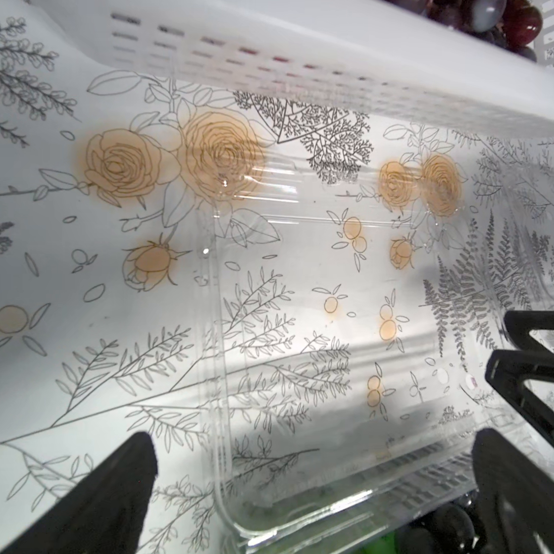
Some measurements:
The lateral and vertical move bringing the gripper in line with the white basket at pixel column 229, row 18 is 1 inch to the left and 4 inches up.
The white basket is at a depth of 2 inches.
